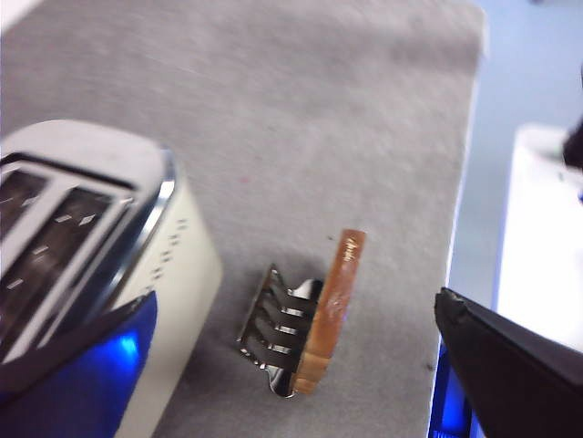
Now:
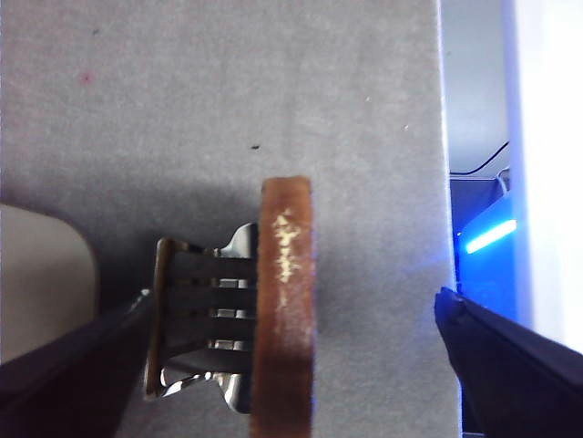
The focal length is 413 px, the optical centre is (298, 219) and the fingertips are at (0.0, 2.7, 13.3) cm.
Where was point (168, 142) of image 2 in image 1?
[279, 223]
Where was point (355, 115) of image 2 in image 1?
[395, 236]
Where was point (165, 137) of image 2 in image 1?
[279, 220]
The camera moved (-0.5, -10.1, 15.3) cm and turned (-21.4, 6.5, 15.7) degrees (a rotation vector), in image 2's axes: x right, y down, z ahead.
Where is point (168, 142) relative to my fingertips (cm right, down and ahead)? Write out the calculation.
Match in image 1: (279, 223)
Lens distortion: small
Corrected for the turn = (279, 223) rotated by (21.4, -6.5, -15.7) degrees = (208, 75)
Disparity in y = 75 − 142 = -67 px
Pixels from centre = 75 − 219 = -144 px
Depth = (focal length × move down − pixels from centre × move ahead) ÷ disparity = (413 × (-10.1) − (-144) × 15.3) ÷ (-67) = (-4171.3 − (-2203.2)) ÷ (-67) = -1968.1 ÷ (-67) = 29.4 cm
Right of the camera = (x − centre x) × depth ÷ focal length = (168 − 298) × 29.4 ÷ 413 = -9.3 cm
Down from the camera = (y − centre y) × depth ÷ focal length = (142 − 219) × 29.4 ÷ 413 = -5.5 cm
From the fingertips = (right, down, depth) − fingertips = (-9.3, -5.5, 29.4) − (0.0, 2.7, 13.3) = (-9.3, -8.2, 16.1) cm
Would the fingertips close on that exact spot? no
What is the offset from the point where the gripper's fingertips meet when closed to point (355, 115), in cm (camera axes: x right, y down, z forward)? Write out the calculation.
Match in image 1: (395, 236)
Lens distortion: small
Corrected for the turn = (395, 236) rotated by (21.4, -6.5, -15.7) degrees = (331, 57)
Disparity in y = 57 − 115 = -58 px
Pixels from centre = 57 − 219 = -162 px
Depth = (focal length × move down − pixels from centre × move ahead) ÷ disparity = (413 × (-10.1) − (-162) × 15.3) ÷ (-58) = (-4171.3 − (-2478.6)) ÷ (-58) = -1692.7 ÷ (-58) = 29.2 cm
Right of the camera = (x − centre x) × depth ÷ focal length = (355 − 298) × 29.2 ÷ 413 = 4.0 cm
Down from the camera = (y − centre y) × depth ÷ focal length = (115 − 219) × 29.2 ÷ 413 = -7.4 cm
From the fingertips = (right, down, depth) − fingertips = (4.0, -7.4, 29.2) − (0.0, 2.7, 13.3) = (4.0, -10.1, 15.9) cm
Would the fingertips close on that exact spot? no
